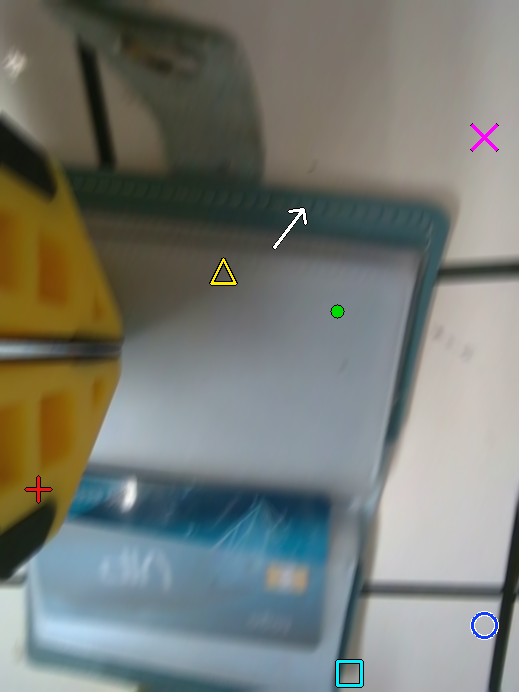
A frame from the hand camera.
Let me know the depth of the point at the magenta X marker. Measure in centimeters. 8.7
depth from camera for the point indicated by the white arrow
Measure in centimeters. 9.3
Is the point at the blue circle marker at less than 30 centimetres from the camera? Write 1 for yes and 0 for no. 1
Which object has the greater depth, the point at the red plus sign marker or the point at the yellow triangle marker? point at the yellow triangle marker
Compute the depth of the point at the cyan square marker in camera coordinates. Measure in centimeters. 14.9
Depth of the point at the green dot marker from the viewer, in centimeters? 9.3
